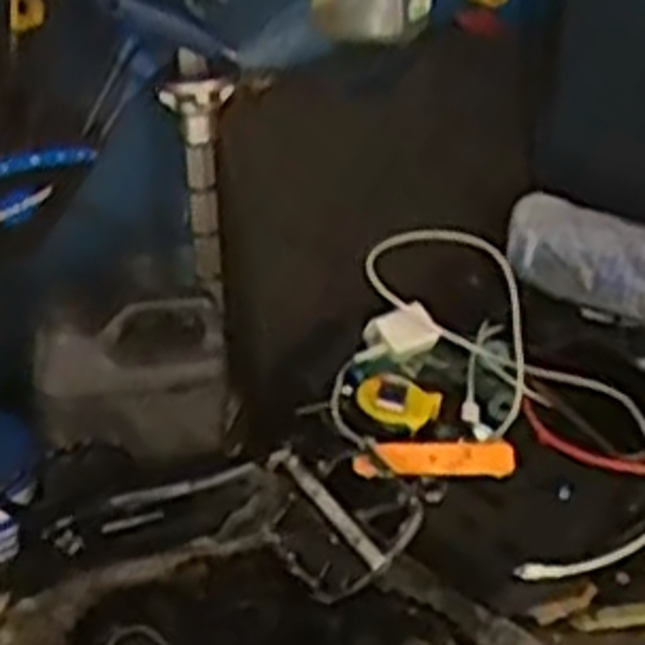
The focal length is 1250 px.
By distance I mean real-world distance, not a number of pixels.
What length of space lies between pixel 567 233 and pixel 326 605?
0.389m

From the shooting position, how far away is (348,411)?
0.953 m

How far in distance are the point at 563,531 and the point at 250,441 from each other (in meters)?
0.247

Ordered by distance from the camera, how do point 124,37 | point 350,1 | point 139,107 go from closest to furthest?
point 350,1, point 124,37, point 139,107

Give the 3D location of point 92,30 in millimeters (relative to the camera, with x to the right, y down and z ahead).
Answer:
(-140, -178, 753)

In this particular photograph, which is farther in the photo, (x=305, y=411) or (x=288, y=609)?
(x=305, y=411)

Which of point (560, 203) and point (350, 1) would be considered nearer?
point (350, 1)

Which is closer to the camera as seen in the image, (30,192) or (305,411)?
(30,192)

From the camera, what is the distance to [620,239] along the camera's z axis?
1031 millimetres

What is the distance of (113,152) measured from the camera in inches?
33.92

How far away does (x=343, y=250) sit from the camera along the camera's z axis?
1021 millimetres

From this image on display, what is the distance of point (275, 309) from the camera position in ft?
3.419

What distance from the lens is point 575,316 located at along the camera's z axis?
40.97 inches

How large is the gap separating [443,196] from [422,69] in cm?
11.8

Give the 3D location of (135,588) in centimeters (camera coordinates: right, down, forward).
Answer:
(-12.7, 18.0, 85.9)

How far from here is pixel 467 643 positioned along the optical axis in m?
0.846

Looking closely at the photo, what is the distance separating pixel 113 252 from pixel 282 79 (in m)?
0.178

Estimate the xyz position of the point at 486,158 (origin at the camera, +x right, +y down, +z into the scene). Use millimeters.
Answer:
(135, -135, 1028)

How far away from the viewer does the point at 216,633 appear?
2.701ft

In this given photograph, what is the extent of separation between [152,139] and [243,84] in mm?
104

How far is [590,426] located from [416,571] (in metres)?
0.163

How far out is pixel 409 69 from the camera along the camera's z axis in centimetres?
92.1

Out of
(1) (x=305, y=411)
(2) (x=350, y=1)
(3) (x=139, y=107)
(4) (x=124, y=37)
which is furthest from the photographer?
(1) (x=305, y=411)
